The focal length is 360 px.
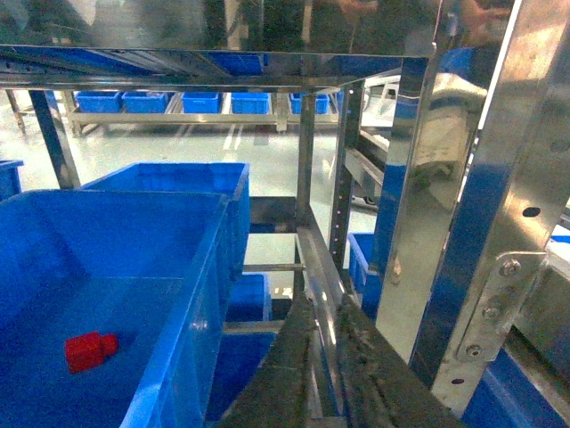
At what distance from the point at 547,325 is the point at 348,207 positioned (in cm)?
70.6

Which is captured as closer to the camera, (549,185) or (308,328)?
(308,328)

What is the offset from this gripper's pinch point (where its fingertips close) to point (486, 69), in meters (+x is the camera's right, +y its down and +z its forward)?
(0.088, -0.099, 0.073)

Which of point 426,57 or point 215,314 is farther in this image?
point 215,314

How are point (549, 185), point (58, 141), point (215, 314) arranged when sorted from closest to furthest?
point (549, 185), point (215, 314), point (58, 141)

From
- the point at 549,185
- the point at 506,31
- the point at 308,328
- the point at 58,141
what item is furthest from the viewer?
the point at 58,141

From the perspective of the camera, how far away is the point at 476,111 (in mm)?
189

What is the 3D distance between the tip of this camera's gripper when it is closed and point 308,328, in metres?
0.02

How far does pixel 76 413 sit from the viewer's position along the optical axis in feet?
1.31

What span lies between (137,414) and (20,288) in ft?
1.50

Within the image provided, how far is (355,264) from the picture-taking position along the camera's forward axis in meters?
1.16

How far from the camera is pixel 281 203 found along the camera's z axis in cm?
105.8

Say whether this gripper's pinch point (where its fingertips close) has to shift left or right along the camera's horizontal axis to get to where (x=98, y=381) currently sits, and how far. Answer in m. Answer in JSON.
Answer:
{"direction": "left", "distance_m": 0.245}

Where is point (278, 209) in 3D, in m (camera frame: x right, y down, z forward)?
(-0.037, -0.043, 1.062)

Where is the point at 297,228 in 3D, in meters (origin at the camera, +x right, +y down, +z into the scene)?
(0.021, 0.015, 1.033)

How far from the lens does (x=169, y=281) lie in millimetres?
623

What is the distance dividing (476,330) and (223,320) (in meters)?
0.32

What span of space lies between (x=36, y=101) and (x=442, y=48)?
101.7 centimetres

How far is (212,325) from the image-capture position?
415 mm

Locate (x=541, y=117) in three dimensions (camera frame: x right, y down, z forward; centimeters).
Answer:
(13.8, -5.9, 19.4)

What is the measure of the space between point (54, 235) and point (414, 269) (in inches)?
23.05

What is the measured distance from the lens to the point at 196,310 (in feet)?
1.12

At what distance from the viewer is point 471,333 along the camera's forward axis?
29.1cm

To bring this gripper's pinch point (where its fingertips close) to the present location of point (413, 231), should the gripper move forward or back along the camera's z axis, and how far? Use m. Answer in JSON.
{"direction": "forward", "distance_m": 0.143}

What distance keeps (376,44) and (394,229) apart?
0.416ft

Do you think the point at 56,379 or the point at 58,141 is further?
the point at 58,141

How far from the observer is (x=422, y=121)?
19.1cm
